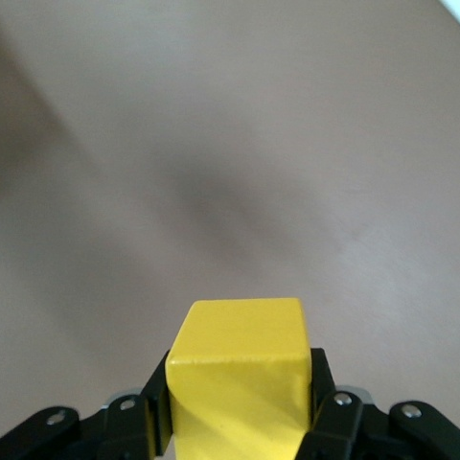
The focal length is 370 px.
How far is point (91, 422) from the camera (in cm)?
11.3
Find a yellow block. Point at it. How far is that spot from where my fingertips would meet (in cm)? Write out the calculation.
Where the fingertips would meet: pixel (245, 366), depth ~ 16.4 cm
Yellow block: pixel (239, 363), depth ~ 12.4 cm
Forward = object depth - fingertip depth = 12.4 - 16.4 = -4.0 cm
Right of the fingertips ~ 0.1 cm
Down from the fingertips ~ -1.5 cm
Total distance = sqrt(forward**2 + right**2 + down**2) = sqrt((-4.0)**2 + 0.1**2 + (-1.5)**2) = 4.3 cm
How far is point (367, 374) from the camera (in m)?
0.387
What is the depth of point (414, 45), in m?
0.366
